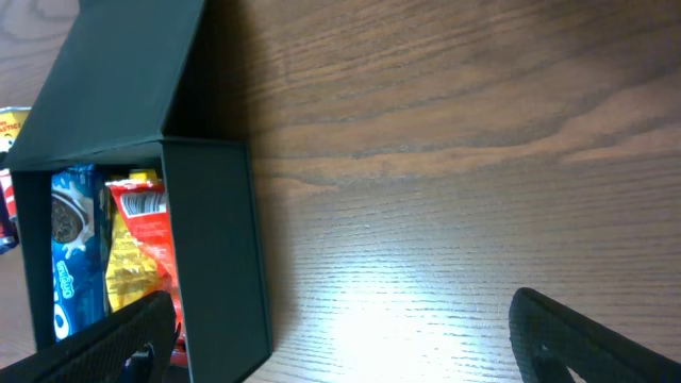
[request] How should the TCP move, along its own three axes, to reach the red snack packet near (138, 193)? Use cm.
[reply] Move 15.9 centimetres left, 4.5 centimetres down and 17.5 centimetres forward.
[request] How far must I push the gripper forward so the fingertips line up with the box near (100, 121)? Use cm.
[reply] Approx. 17.1 centimetres.
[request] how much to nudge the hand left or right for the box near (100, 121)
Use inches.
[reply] Looks like 6.7 inches left.
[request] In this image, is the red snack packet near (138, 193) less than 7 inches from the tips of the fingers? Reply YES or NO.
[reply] NO
